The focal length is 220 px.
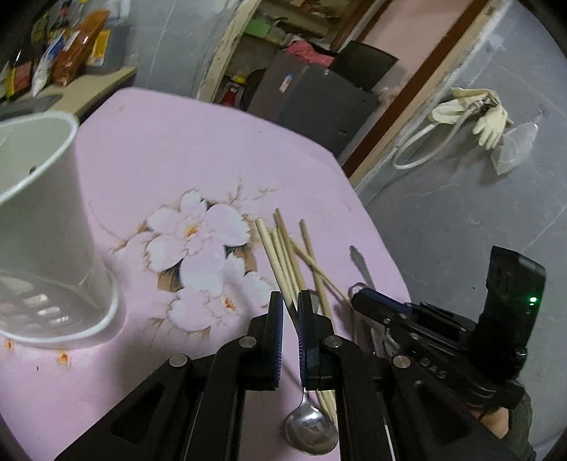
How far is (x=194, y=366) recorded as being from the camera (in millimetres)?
64

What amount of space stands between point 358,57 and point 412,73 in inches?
15.98

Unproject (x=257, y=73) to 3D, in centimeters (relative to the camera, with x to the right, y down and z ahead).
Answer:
(-18.2, -109.6, 127.1)

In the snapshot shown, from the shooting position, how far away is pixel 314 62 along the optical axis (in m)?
1.214

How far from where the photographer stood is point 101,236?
14.4 centimetres

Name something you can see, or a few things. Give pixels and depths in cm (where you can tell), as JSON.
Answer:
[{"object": "white cup", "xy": [42, 229]}, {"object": "pink table", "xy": [199, 141], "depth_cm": 27.5}]

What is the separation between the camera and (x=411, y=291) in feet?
2.524

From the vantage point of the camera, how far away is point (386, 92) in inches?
36.92

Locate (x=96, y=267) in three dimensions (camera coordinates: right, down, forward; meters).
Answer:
(-0.093, 0.017, 0.081)

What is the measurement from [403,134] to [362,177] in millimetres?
275

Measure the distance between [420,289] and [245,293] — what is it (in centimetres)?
81.2

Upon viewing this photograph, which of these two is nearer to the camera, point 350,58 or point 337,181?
point 337,181

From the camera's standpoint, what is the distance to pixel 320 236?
26.9cm

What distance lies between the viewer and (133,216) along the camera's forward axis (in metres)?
0.170

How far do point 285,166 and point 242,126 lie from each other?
0.370 feet

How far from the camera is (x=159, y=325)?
131 mm

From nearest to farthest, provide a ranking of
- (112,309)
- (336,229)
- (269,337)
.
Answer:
(269,337), (112,309), (336,229)

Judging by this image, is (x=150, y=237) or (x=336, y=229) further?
(x=336, y=229)
